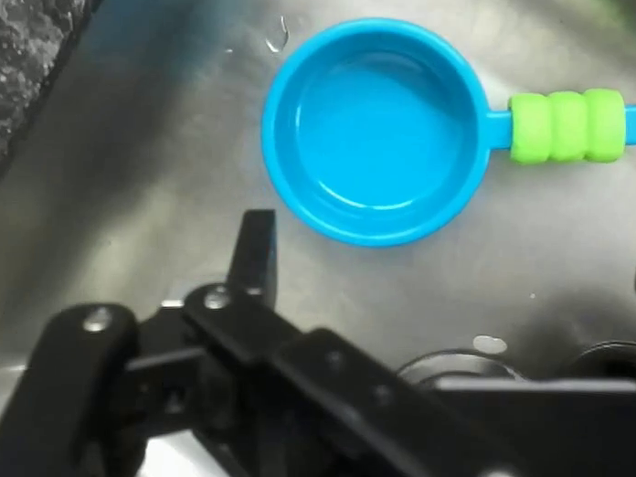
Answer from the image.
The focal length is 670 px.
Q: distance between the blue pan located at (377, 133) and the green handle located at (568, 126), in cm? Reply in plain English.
The distance separating the blue pan and the green handle is roughly 11cm.
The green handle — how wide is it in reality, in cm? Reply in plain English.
The real width of the green handle is roughly 3cm.
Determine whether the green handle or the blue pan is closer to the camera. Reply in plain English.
In the comparison between the green handle and the blue pan, the closer to the camera is the green handle.
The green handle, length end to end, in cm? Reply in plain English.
Lengthwise, the green handle comes in at around 5cm.
